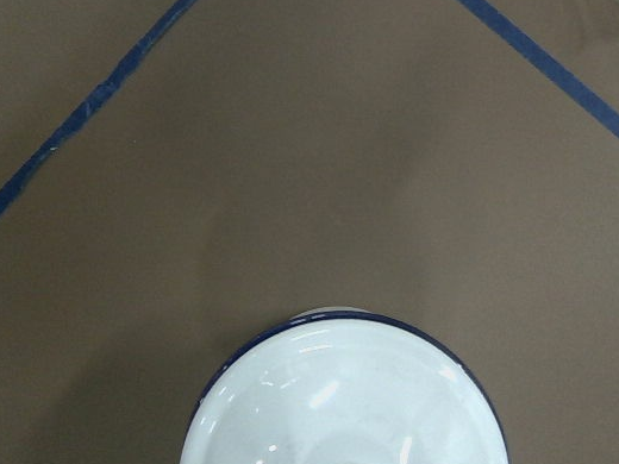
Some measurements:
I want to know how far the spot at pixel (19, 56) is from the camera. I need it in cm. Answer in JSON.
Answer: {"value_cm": 29.2}
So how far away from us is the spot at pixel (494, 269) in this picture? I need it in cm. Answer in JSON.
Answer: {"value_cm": 28.1}
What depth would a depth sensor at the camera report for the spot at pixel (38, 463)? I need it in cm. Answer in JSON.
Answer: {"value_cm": 27.9}
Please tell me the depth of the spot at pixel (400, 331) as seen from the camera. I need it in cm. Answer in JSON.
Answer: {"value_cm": 17.5}
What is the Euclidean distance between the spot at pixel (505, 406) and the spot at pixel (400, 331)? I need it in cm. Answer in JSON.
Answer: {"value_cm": 13.6}
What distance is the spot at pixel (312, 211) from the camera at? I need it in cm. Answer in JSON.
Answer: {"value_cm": 28.4}
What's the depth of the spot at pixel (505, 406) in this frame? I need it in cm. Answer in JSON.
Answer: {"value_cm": 27.7}
